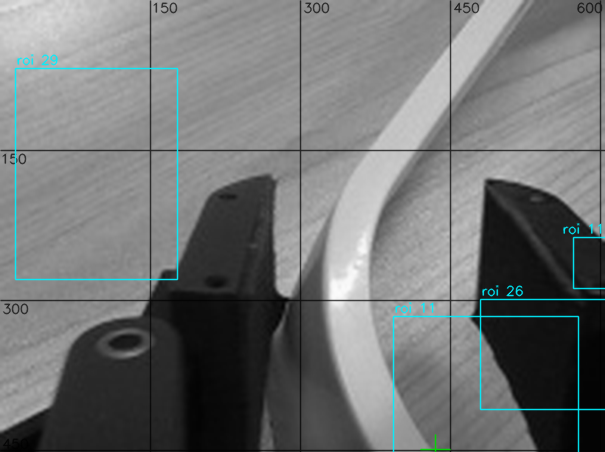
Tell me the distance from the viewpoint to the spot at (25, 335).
0.108 m
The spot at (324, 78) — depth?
0.149 m
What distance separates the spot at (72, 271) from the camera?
0.115 m
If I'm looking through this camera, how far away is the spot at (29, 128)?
0.128 m
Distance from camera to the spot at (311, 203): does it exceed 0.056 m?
yes
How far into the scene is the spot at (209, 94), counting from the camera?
0.140 m
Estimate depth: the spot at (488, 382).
0.117 m
